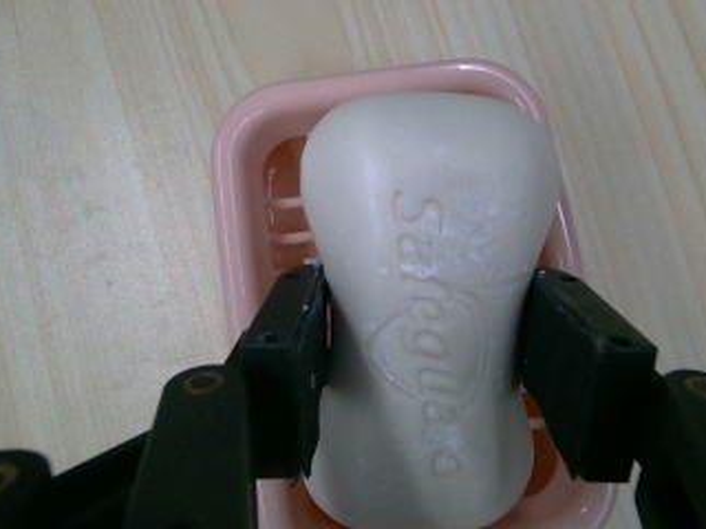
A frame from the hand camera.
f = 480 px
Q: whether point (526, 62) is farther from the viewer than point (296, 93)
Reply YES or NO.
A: YES
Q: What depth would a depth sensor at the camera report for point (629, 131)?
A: Approx. 5.9 inches
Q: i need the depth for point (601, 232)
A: Approx. 5.8 inches
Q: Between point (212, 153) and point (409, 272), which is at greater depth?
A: Point (212, 153)
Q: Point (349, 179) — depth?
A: Approx. 2.9 inches
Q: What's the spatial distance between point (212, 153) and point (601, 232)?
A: Approx. 4.6 inches
